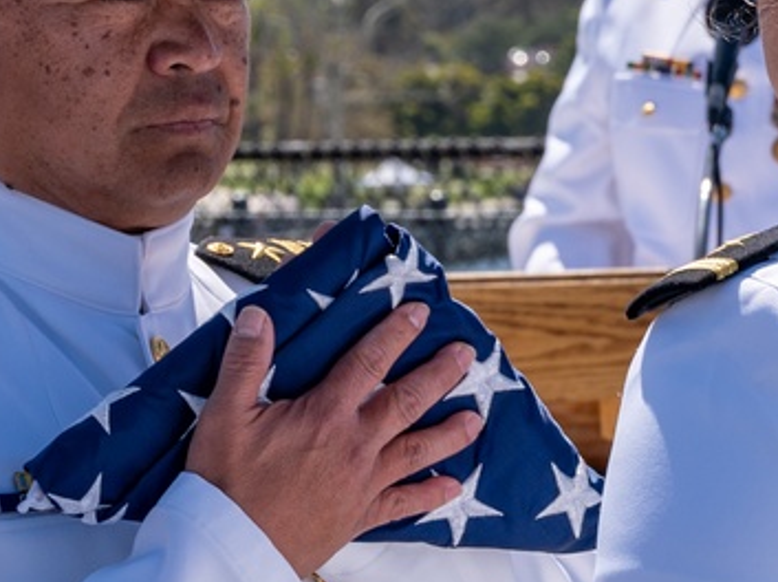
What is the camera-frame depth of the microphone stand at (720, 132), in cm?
554.7
